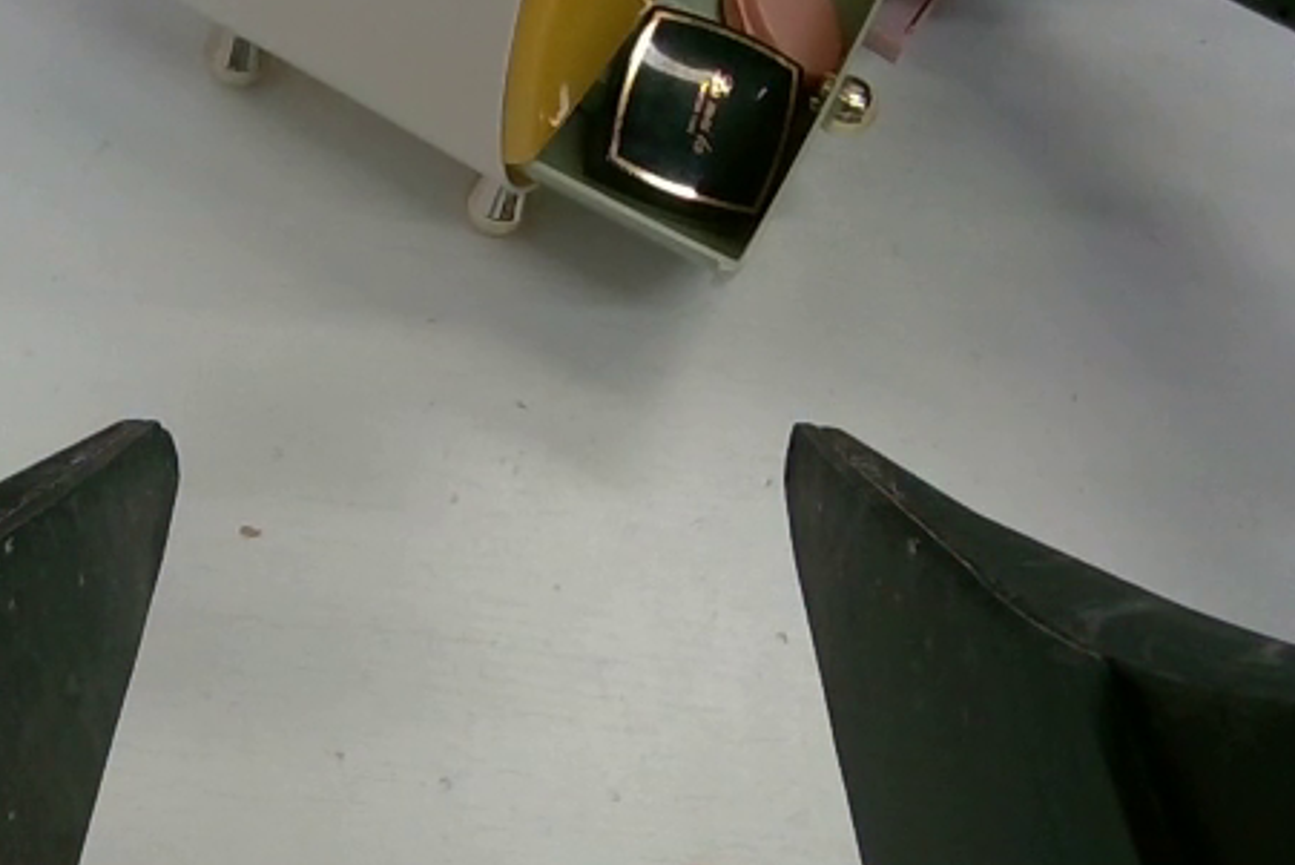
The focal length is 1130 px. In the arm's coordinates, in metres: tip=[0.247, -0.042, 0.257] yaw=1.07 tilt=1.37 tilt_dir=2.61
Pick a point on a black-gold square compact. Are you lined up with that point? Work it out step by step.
Black-gold square compact: at (699, 107)
Going straight down, the gripper lands at: (401, 723)
Gap right in the picture ≈ 0.088 m
Gap up in the picture ≈ 0.189 m
Picture right, in the arm's axes = (cos(yaw), sin(yaw)) = (cos(1.07), sin(1.07)) = (0.480, 0.877)
Picture up, in the arm's axes = (-sin(yaw), cos(yaw)) = (-0.877, 0.480)
Move = gap right * picture right + gap up * picture up = 0.088 * (0.480, 0.877) + 0.189 * (-0.877, 0.480) = (-0.124, 0.168) m
New position = tip + move = (0.247, -0.042) + (-0.124, 0.168) = (0.123, 0.126) m
Length of the move = sqrt((-0.124)^2 + 0.168^2) = 0.209 m
Lined up (within 0.02 m)? 0.209 >= 0.02, so no
